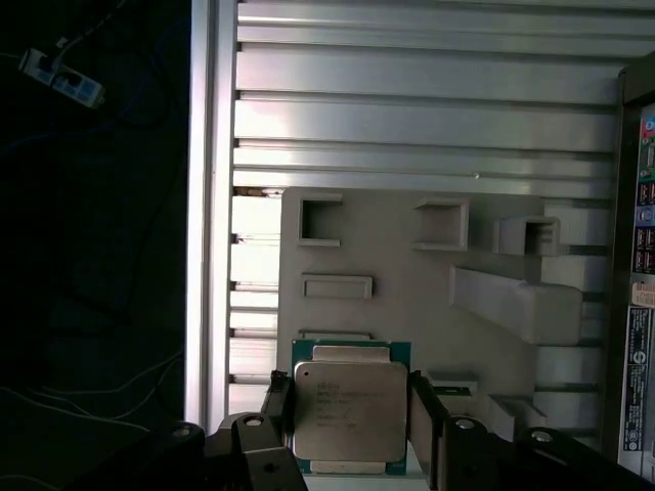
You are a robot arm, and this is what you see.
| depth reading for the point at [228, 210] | 337 mm |
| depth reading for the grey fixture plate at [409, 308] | 335 mm |
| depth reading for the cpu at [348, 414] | 150 mm |
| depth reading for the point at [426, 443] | 123 mm |
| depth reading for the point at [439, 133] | 336 mm |
